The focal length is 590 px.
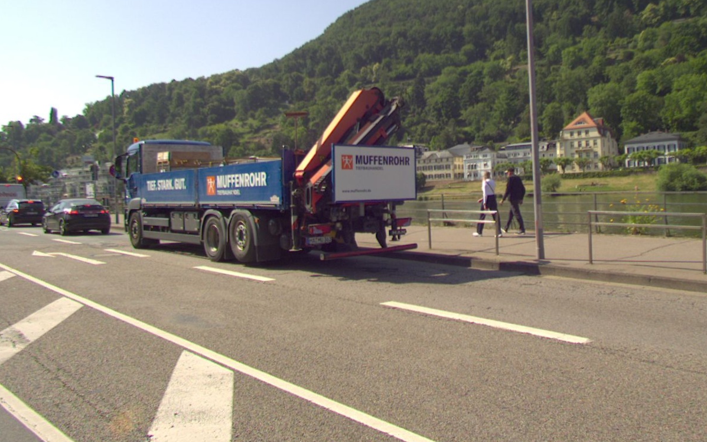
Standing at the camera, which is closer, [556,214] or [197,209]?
[197,209]

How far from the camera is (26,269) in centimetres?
1301

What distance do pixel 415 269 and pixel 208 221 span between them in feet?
17.4

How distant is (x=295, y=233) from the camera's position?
11.7 meters

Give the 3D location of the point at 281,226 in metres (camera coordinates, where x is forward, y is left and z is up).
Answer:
(11.69, 1.39, -0.09)

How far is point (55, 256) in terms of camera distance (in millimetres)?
16106

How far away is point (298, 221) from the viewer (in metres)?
10.7

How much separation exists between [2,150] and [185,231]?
41148 millimetres

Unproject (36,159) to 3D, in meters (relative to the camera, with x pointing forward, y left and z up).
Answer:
(59.71, 30.69, 5.89)

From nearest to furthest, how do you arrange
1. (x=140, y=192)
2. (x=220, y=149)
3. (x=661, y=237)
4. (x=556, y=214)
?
(x=661, y=237) → (x=556, y=214) → (x=140, y=192) → (x=220, y=149)

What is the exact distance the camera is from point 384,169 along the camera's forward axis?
1074 cm

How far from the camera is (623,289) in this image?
27.9ft

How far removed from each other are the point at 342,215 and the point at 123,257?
761cm

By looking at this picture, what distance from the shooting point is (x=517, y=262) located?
1094 cm

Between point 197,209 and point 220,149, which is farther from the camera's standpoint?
point 220,149

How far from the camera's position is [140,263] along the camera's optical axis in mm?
13967

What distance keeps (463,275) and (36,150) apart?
193ft

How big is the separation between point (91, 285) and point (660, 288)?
9.22 meters

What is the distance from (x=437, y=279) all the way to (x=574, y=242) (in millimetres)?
5033

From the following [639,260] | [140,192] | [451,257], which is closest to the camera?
[639,260]

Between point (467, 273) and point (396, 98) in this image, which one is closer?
point (467, 273)

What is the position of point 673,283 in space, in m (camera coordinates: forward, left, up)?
(8.41, -4.72, -0.90)

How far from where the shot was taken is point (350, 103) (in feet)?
36.6
